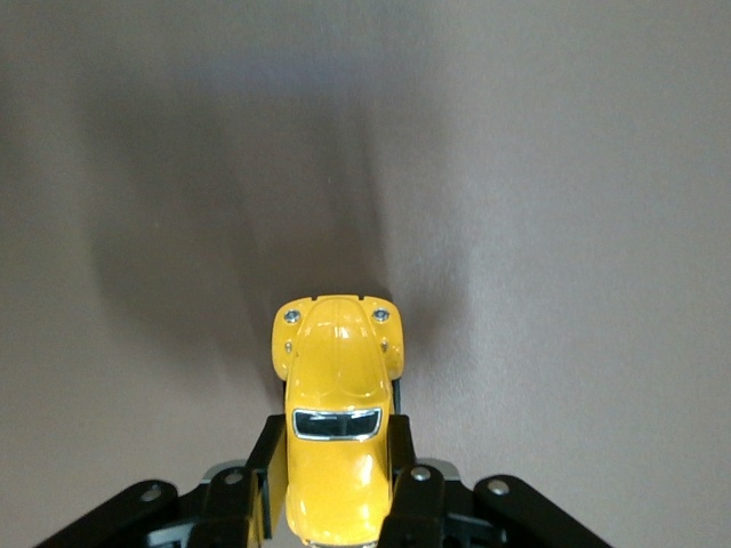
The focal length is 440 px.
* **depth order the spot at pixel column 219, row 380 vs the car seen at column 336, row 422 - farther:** spot at pixel column 219, row 380
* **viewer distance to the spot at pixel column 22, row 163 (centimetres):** 16
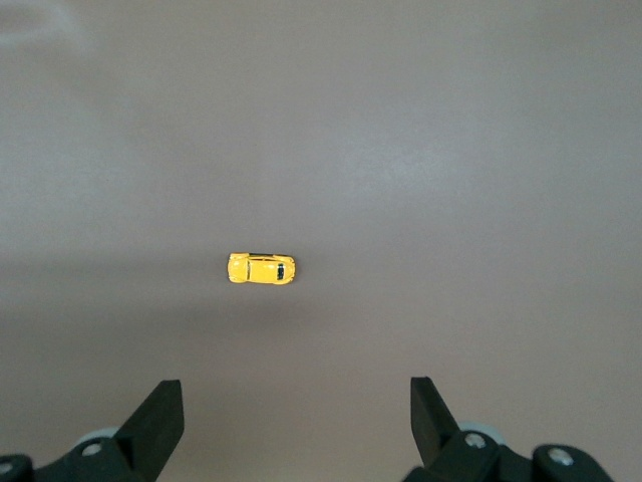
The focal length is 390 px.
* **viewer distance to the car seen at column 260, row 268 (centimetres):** 60
